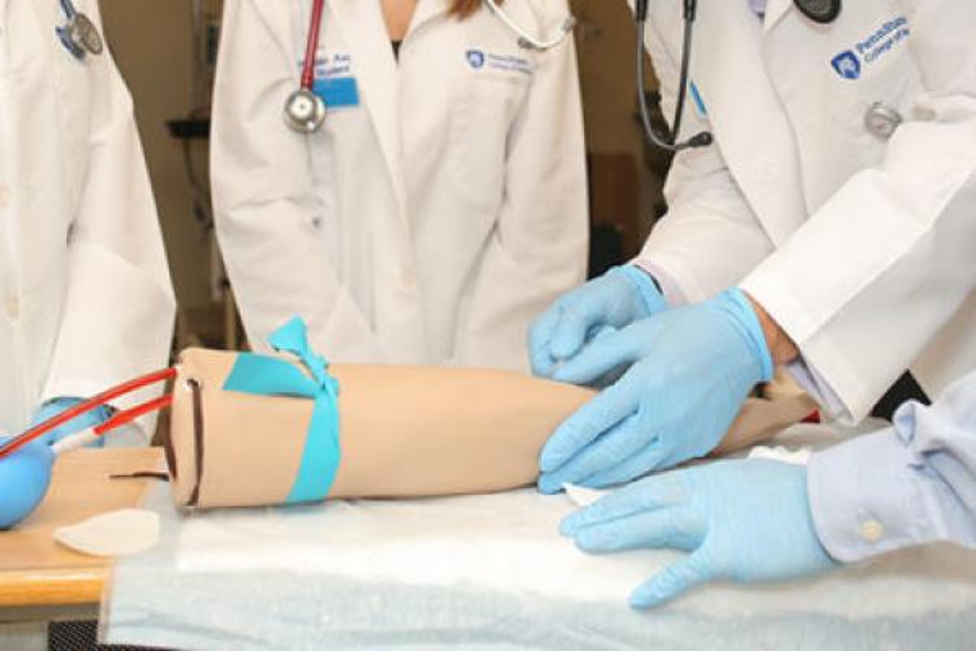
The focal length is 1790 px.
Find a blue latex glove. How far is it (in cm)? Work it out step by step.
Pixel: (710, 528)
Opposite edges: (560, 528), (810, 524)
Apparent size = √((810 - 560)² + (528 - 524)²) = 250 px
True size ≈ 19.1 cm
Depth = focal length · true size / apparent size = 1790 · 19.1 / 250 = 136.8 cm
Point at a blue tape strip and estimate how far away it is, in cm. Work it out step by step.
Pixel: (298, 386)
Opposite edges: (272, 334), (327, 493)
Apparent size = √((327 - 272)² + (493 - 334)²) = 168 px
True size ≈ 13.3 cm
Depth = focal length · true size / apparent size = 1790 · 13.3 / 168 = 141.7 cm
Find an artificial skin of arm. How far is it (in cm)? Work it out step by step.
Pixel: (376, 433)
Opposite edges: (171, 438), (806, 414)
Apparent size = √((806 - 171)² + (438 - 414)²) = 635 px
True size ≈ 51.1 cm
Depth = focal length · true size / apparent size = 1790 · 51.1 / 635 = 144.0 cm
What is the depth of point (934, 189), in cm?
161.8
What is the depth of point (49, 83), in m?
1.986
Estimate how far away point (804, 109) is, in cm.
186.0
